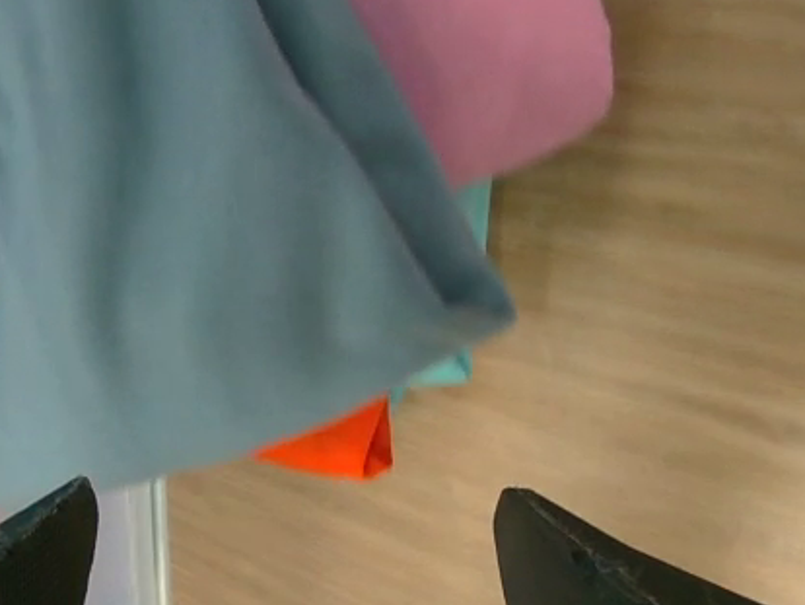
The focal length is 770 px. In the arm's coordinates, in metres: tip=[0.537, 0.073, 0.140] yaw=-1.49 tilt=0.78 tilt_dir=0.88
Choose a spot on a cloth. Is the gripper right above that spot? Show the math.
Cloth: pixel (115, 187)
Where the gripper would land: (520, 354)
Error right in the image ≈ -0.062 m
Error up in the image ≈ 0.055 m
Image right, in the arm's axes = (cos(yaw), sin(yaw)) = (cos(-1.49), sin(-1.49)) = (0.081, -0.997)
Image up, in the arm's axes = (-sin(yaw), cos(yaw)) = (0.997, 0.081)
Move = error right × image right + error up × image up = -0.062 × (0.081, -0.997) + 0.055 × (0.997, 0.081) = (0.050, 0.066) m
Goal = tip + move = (0.537, 0.073) + (0.050, 0.066) = (0.587, 0.139) m
Length of the move = √(0.050² + 0.066²) = 0.083 m
Lined up (within 0.02 m)? 0.083 ≥ 0.02, so no
